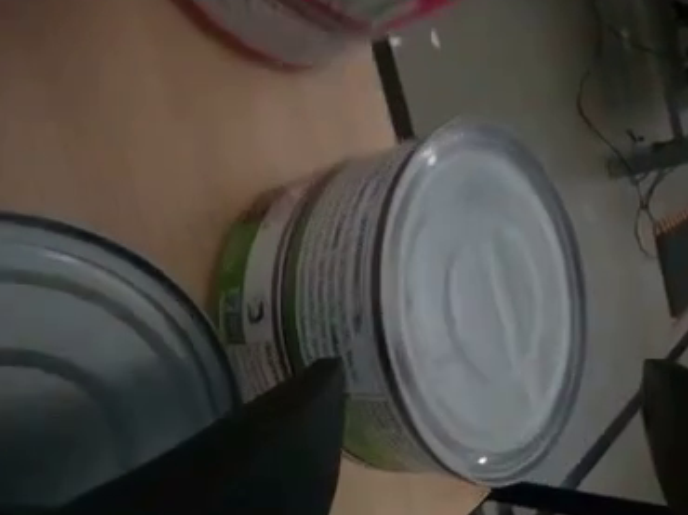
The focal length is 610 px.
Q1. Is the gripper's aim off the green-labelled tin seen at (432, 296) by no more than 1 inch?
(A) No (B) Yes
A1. (B) Yes

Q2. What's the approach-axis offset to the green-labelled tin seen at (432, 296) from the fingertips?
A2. 16 millimeters.

